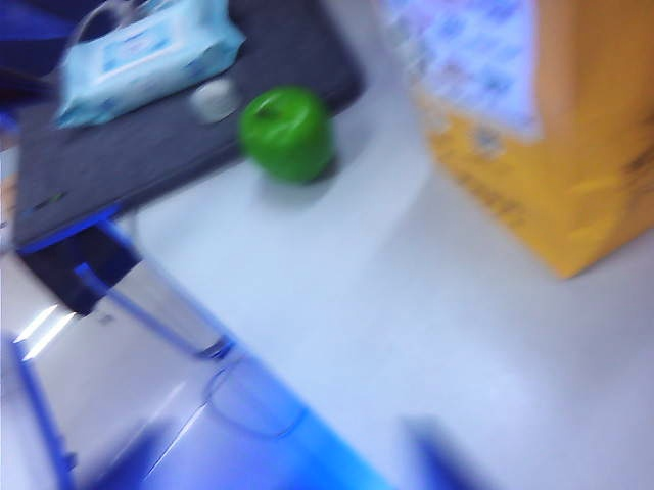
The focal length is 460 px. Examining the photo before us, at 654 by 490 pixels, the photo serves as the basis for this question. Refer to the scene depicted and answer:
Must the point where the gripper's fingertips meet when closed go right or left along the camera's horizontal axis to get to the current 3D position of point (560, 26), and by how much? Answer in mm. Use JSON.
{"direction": "right", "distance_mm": 90}

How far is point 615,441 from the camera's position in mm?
250

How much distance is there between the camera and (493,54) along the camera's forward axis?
0.674 feet

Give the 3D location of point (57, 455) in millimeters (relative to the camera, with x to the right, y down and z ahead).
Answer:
(-223, 173, 378)

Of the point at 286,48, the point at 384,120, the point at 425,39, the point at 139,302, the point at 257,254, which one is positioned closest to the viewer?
the point at 425,39

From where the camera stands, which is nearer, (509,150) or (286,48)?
(509,150)

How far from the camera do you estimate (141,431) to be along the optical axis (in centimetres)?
121.6

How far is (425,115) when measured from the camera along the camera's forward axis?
30.9 cm

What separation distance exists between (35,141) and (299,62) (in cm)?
34.0

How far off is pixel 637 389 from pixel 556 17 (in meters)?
0.21

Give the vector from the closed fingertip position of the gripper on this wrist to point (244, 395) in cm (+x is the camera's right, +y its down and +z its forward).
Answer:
(-21.3, 34.7, 107.9)

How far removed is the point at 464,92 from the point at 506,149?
3.8 cm

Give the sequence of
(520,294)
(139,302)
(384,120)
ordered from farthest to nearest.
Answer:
(139,302) → (384,120) → (520,294)

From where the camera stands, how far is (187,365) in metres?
1.27

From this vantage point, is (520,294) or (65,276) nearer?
(520,294)

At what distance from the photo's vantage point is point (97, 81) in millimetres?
526

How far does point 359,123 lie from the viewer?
0.45 m

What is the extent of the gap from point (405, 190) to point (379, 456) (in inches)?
8.08

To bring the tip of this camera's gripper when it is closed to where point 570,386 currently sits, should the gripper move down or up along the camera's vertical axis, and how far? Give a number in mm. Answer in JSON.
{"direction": "down", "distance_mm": 46}

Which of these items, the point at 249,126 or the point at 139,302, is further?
the point at 139,302

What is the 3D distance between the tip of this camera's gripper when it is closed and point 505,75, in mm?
181

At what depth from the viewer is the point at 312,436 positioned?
1070mm

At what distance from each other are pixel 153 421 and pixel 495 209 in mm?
1169

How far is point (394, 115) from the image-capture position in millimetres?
438

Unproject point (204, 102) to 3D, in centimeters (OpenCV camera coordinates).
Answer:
(-13.4, -14.7, 48.7)

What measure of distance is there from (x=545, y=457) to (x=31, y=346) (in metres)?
1.68

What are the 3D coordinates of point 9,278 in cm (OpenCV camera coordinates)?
(-120.0, 12.9, 173.0)
